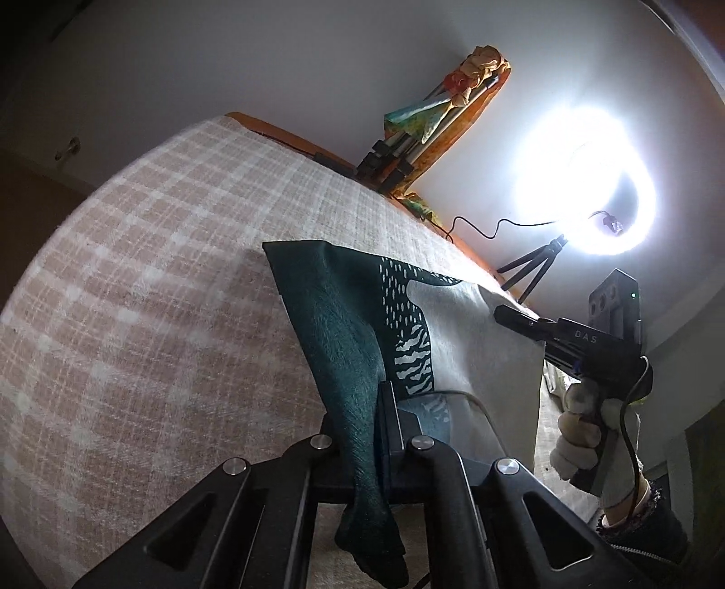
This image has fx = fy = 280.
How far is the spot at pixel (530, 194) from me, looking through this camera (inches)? about 19 inches
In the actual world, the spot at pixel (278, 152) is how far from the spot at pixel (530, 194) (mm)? about 509 millimeters
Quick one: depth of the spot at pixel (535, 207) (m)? about 0.51 meters
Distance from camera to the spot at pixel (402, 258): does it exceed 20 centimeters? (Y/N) Y
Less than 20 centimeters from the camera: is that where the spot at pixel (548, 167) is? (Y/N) N
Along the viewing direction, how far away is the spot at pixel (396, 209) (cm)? about 45 centimeters
